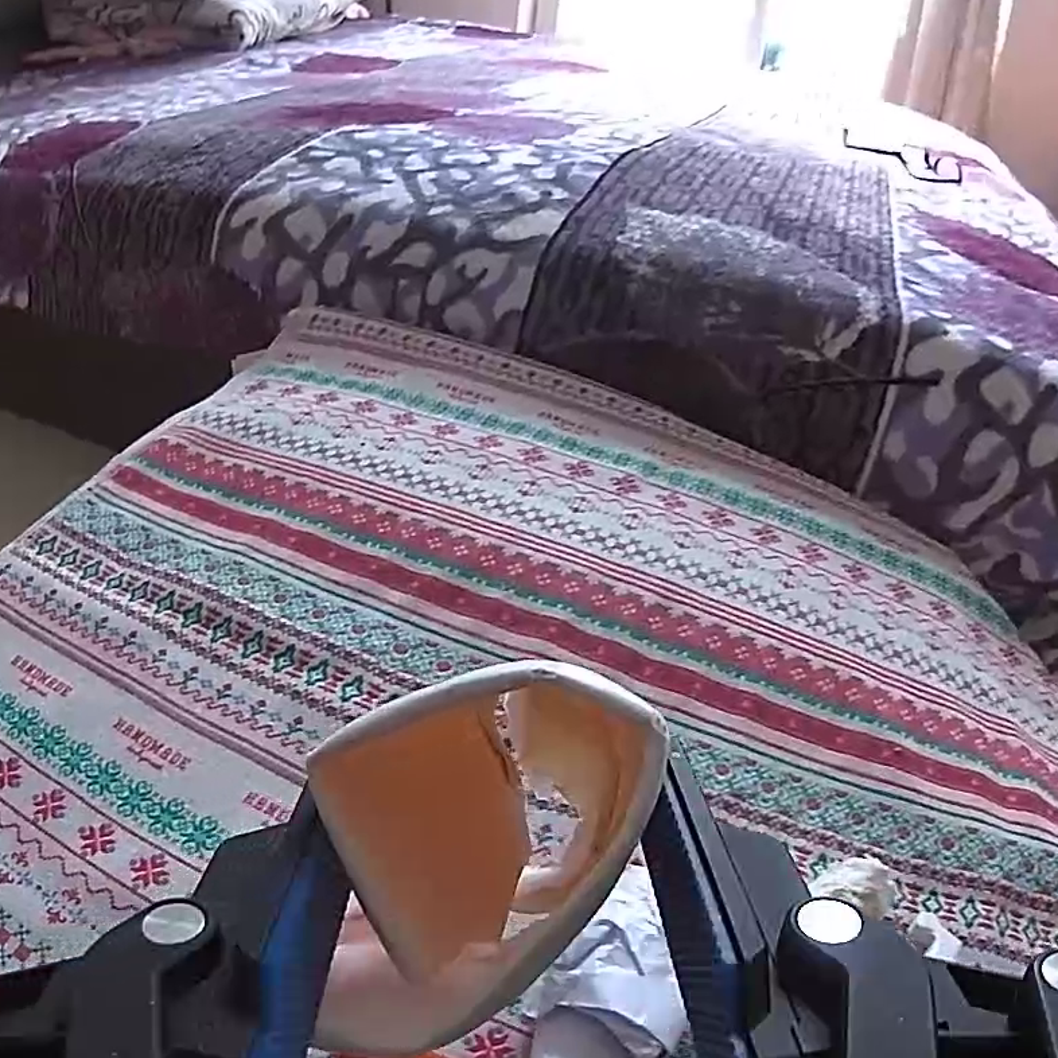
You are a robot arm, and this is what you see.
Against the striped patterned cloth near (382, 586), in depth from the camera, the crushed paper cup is closer.
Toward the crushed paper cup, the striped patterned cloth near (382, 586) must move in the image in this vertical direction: down.
